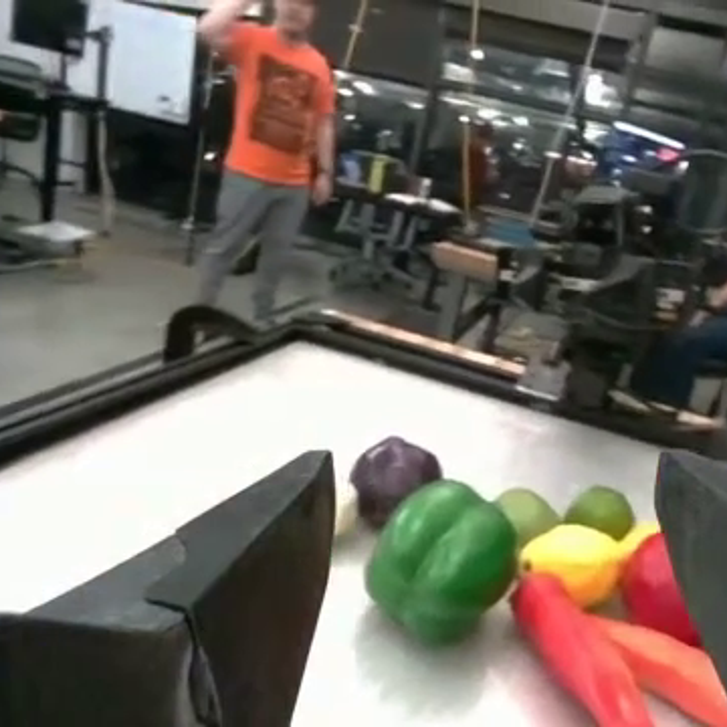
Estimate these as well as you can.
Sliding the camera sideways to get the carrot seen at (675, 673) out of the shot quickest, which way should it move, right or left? Left.
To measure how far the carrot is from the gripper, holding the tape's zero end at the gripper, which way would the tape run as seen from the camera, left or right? Right.
